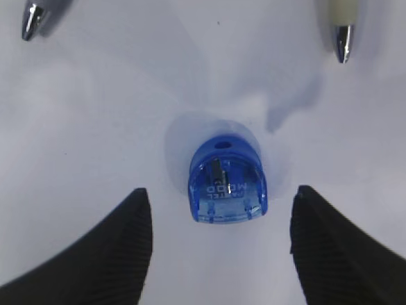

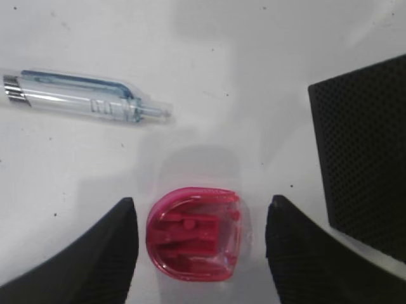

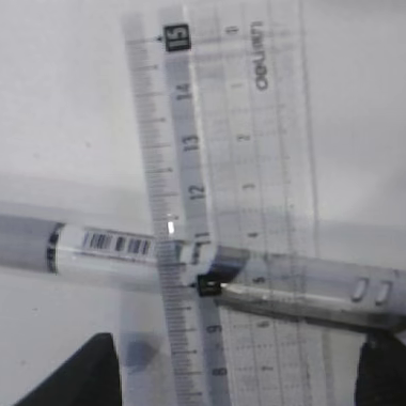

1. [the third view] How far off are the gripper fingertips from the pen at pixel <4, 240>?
The pen at pixel <4, 240> sits 5.6 cm from the gripper's fingertips.
